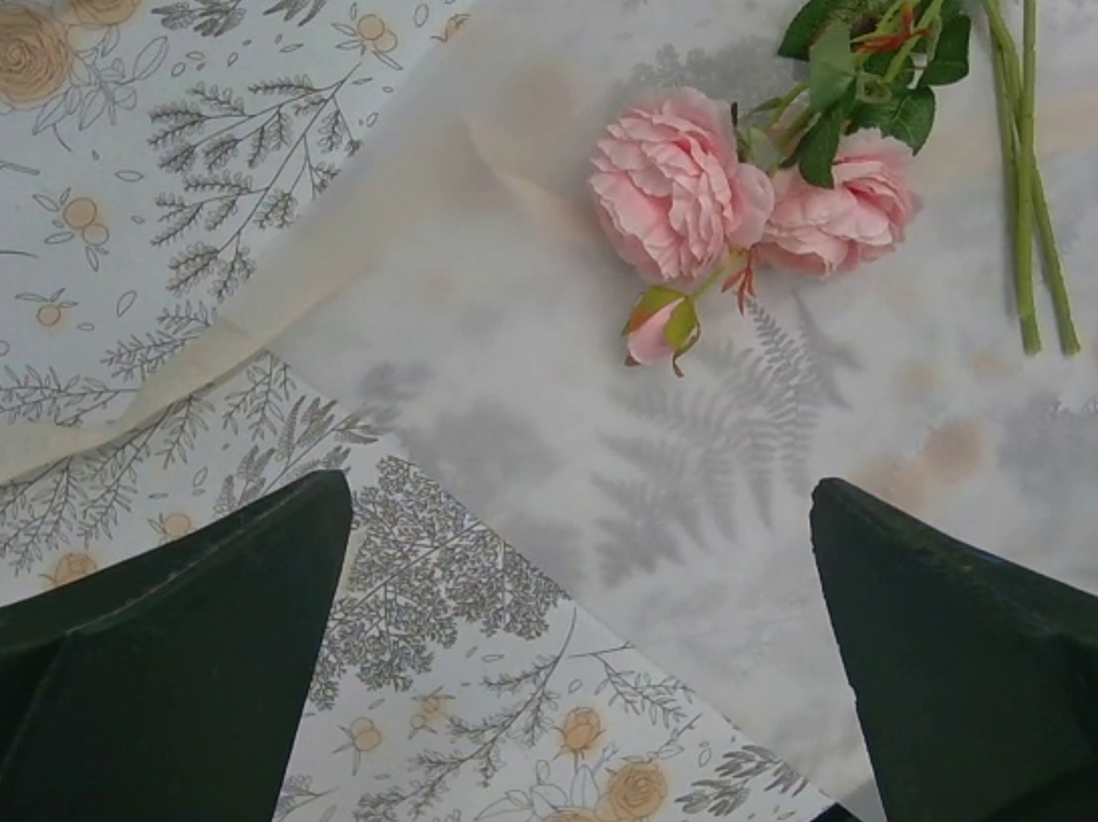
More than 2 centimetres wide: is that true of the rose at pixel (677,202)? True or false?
true
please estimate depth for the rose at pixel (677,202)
Roughly 11.4 inches from the viewpoint.
